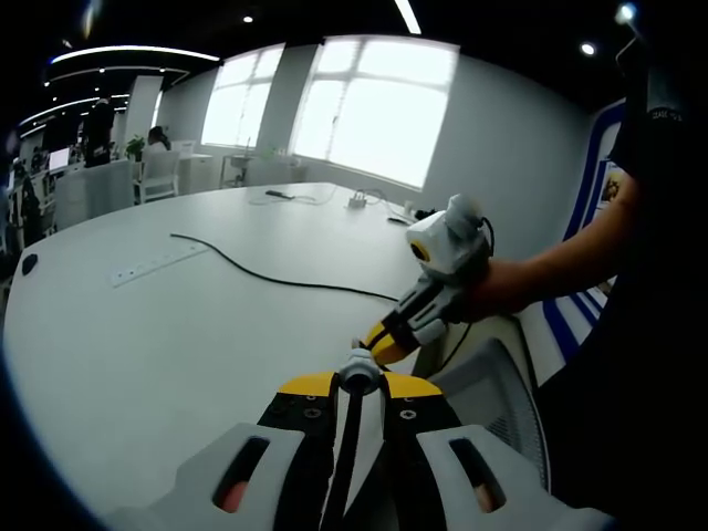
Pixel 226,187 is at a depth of 294 centimetres.
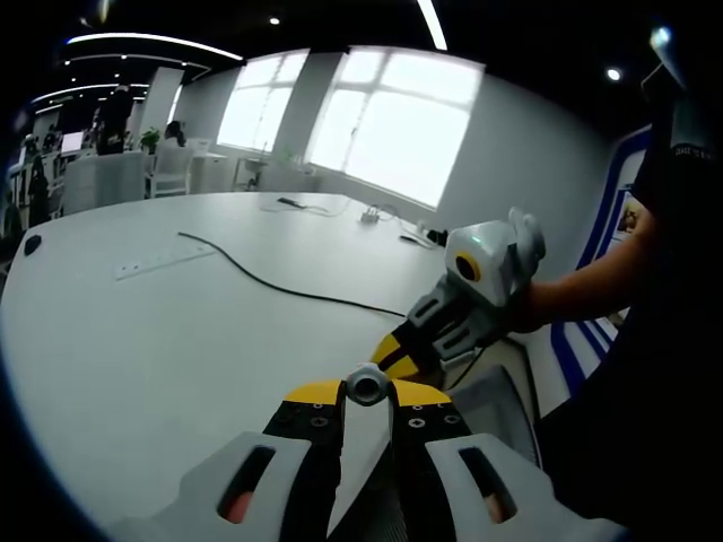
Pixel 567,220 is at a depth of 176 centimetres.
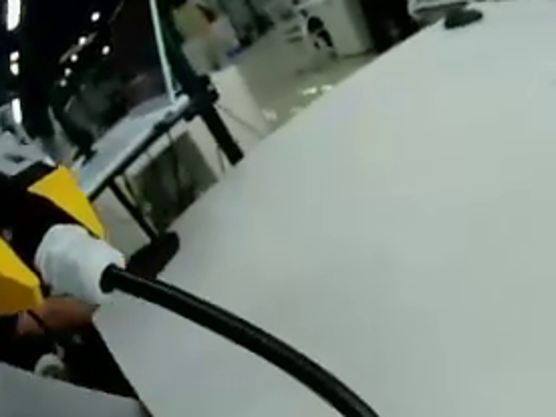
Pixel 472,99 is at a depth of 51 centimetres.
